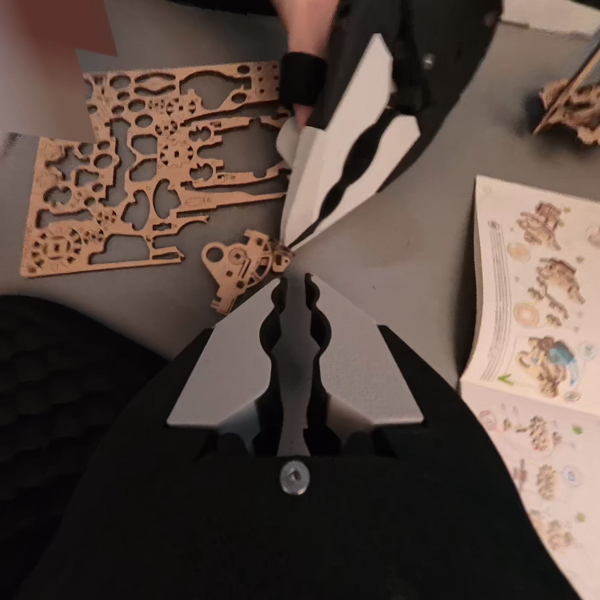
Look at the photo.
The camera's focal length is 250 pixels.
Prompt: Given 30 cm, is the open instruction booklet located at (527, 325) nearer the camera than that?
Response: Yes

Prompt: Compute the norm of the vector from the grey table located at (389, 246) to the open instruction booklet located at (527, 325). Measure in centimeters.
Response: 9.0 cm

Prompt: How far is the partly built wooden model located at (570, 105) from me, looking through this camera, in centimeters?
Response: 19.1 cm

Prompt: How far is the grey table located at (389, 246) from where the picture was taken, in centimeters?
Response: 17.4 cm

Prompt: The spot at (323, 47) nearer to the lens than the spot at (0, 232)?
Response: Yes

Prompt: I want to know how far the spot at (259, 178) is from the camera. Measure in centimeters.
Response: 17.8 cm

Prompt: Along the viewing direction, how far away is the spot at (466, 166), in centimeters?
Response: 19.2 cm

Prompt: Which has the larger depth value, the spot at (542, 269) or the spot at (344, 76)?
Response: The spot at (542, 269)

